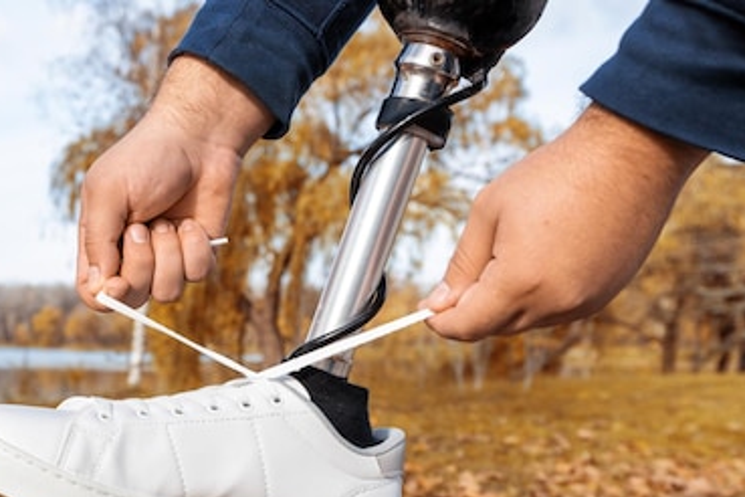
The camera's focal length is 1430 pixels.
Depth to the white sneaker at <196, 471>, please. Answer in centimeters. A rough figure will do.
89 cm.
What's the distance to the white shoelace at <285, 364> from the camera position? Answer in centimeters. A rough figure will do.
96 cm.
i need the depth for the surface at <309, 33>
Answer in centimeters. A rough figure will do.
111 cm.
